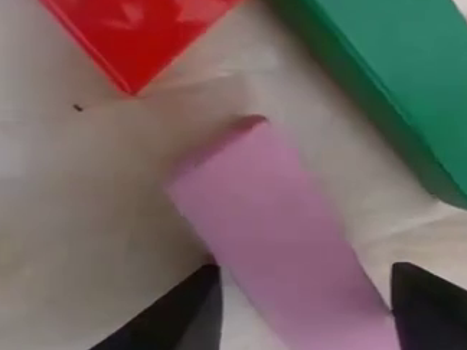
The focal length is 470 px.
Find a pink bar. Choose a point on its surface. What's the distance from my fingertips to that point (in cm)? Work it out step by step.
Where the fingertips would meet: at (301, 281), depth ≈ 10.9 cm
Pink bar: at (286, 268), depth ≈ 9.5 cm
Ahead = object depth − fingertip depth = 9.5 − 10.9 = -1.4 cm
Right of the fingertips ≈ -0.4 cm
Down from the fingertips ≈ -0.5 cm
Total distance = √(ahead² + right² + down²) = √((-1.4)² + (-0.4)² + (-0.5)²) = 1.5 cm
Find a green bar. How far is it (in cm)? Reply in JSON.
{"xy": [395, 68], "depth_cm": 8.8}
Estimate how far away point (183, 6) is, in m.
0.076
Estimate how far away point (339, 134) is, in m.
0.102
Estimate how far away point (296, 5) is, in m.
0.085
